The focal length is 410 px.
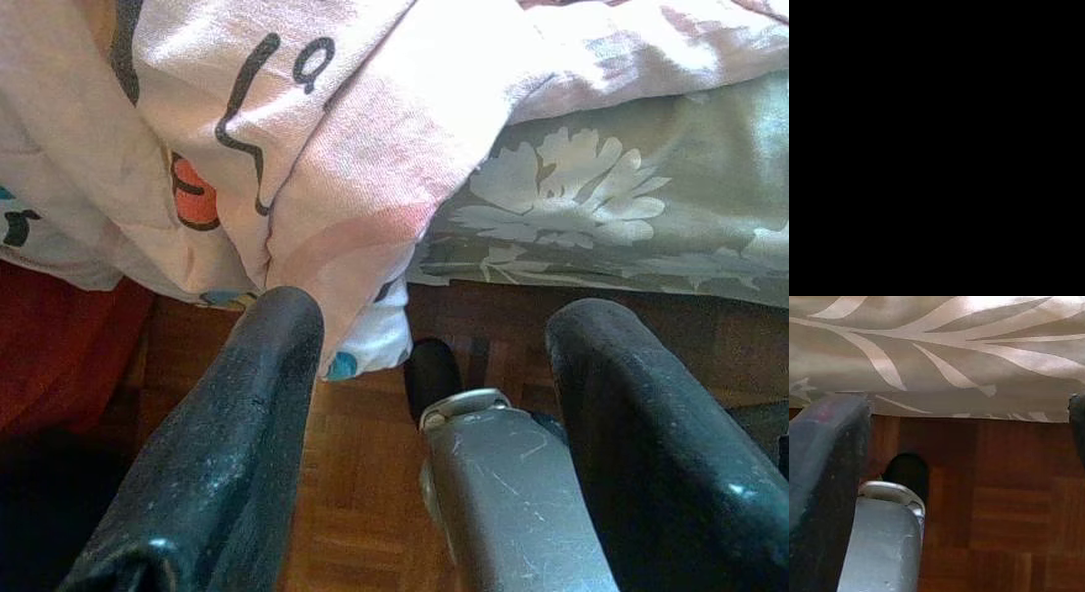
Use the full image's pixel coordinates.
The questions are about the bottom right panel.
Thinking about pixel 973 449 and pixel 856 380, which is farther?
pixel 973 449

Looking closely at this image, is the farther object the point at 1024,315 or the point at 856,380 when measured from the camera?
the point at 856,380

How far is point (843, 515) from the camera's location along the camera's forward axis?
3.11 inches

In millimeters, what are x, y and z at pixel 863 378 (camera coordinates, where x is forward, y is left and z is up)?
(290, 52, 46)

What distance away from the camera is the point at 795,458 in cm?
6.7

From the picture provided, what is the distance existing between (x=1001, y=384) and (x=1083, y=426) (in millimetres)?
198

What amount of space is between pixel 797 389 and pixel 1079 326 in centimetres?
20.1

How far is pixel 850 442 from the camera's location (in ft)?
0.266

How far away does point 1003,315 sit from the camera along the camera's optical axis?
254 millimetres

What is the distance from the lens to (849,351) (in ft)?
0.919

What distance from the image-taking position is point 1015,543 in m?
0.735

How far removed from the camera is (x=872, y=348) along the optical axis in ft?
0.914

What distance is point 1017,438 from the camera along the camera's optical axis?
72.4 centimetres

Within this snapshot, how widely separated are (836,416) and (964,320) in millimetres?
198

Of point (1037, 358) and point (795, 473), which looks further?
point (1037, 358)

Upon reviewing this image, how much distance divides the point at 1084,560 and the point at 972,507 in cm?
22.0

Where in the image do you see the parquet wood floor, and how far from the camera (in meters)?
[1047,550], 0.732 meters

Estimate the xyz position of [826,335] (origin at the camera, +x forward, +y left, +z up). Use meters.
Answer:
(0.274, 0.074, 0.073)
